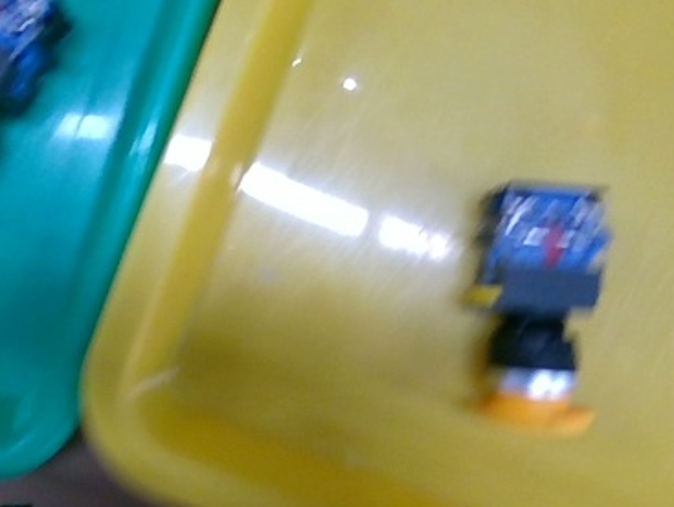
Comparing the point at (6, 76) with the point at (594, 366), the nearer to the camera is the point at (6, 76).
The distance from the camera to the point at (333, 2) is twenty-five centimetres.
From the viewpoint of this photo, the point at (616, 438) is twenty-six centimetres away.
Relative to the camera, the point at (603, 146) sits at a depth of twenty-six centimetres.
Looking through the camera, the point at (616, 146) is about twenty-six centimetres away.
